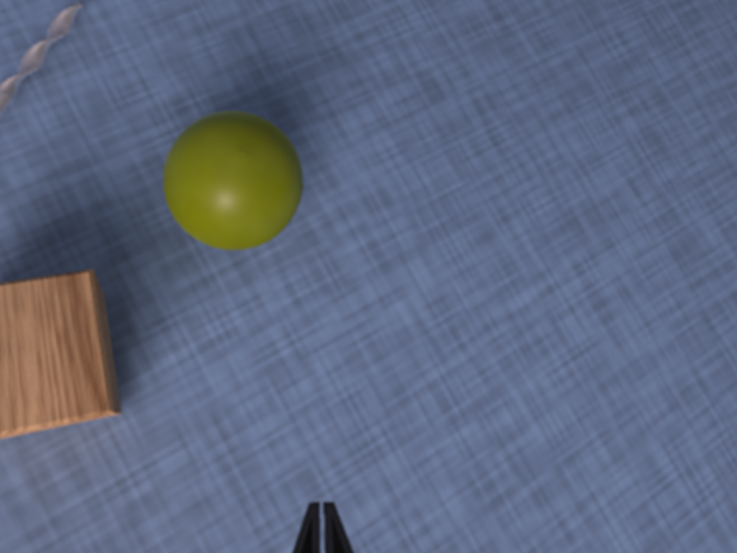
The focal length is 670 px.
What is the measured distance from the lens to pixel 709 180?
0.381 m

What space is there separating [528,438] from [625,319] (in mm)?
81

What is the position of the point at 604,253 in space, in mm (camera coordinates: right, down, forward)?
(119, -12, 351)

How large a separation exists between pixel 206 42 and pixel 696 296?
0.911 feet

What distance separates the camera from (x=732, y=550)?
33.8 centimetres

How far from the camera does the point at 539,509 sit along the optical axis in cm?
31.3

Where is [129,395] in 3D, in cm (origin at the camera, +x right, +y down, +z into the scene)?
(-9.8, 4.8, 27.0)

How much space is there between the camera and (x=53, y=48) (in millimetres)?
288

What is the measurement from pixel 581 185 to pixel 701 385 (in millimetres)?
116

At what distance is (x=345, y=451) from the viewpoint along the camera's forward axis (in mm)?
292

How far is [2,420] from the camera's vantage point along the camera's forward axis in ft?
0.690

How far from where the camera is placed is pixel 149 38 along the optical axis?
0.303 meters

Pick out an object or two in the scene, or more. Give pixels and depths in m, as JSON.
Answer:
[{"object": "block", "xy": [25, 357], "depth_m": 0.216}, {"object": "ball", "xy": [233, 180], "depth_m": 0.244}]

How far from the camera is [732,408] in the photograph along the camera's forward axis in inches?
13.95
